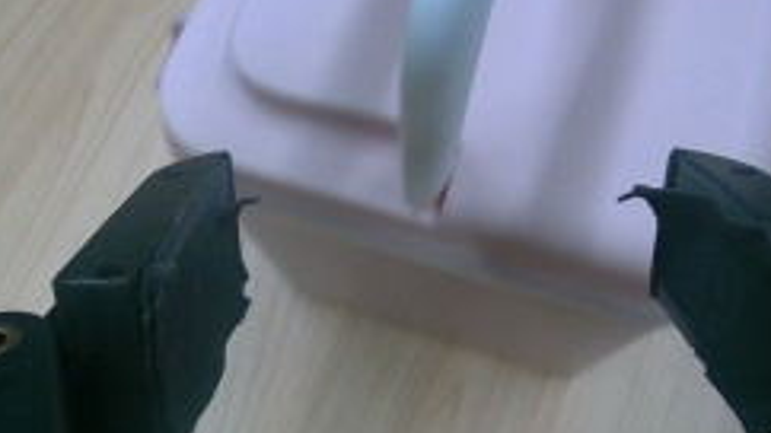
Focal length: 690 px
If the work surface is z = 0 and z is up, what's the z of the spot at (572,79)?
roughly 13.6 cm
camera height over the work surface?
roughly 29.7 cm
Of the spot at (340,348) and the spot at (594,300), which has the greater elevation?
the spot at (594,300)
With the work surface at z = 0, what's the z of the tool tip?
roughly 19.8 cm
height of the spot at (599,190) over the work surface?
roughly 13.5 cm
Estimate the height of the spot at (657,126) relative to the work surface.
roughly 13.5 cm
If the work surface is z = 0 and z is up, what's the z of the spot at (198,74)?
roughly 13.6 cm
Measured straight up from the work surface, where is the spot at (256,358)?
roughly 0.0 cm
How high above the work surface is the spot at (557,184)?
roughly 13.5 cm
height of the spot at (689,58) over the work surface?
roughly 13.5 cm
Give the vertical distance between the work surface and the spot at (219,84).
roughly 13.6 cm
